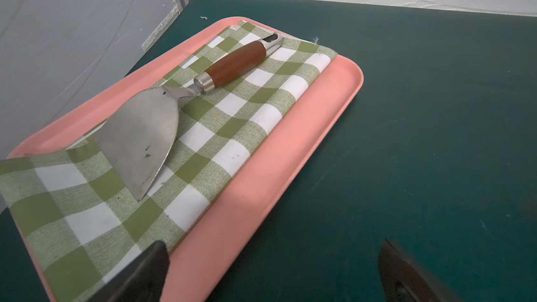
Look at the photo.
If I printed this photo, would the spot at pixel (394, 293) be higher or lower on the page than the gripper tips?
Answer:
Lower
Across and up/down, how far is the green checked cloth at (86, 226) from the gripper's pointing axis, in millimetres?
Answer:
Left: 126 millimeters / down: 29 millimeters
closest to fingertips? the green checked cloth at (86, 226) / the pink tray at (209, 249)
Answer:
The pink tray
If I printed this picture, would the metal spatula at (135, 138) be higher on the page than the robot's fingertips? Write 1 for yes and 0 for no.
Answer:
1
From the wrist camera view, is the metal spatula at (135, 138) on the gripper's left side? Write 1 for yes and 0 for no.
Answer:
1
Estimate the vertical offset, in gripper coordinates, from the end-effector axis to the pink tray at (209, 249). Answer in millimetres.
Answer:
Down: 39 millimeters
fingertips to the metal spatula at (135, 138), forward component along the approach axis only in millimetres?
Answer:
97 millimeters
